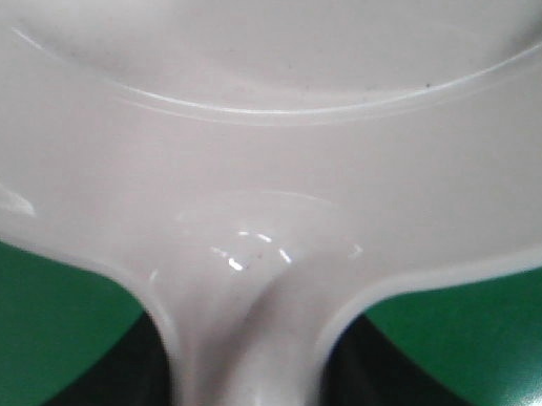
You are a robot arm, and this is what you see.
Range to point 143,393? Roughly is fine. Tell me briefly.
Answer: Estimated at 0.07 meters.
The handle located at 248,379 and point 206,106: which one is nearer to the camera? Answer in a sentence.
Answer: That's the handle located at 248,379.
Are the camera and point 349,354 separated by more than 0.053 meters? Yes or no?
Answer: yes
Point 79,121 — depth? Roughly is fine. Tell me briefly.
Answer: 0.12 meters, roughly.
What's the distance from my viewpoint to point 398,186? Roughly is fine. Tell me briefly.
Answer: About 0.11 meters.
What distance is point 187,189 from the camera at? Roughly is fine. Tell me briefly.
Answer: 0.12 meters, roughly.
point 162,301 further than 0.2 meters from cam
Yes or no?
Answer: no
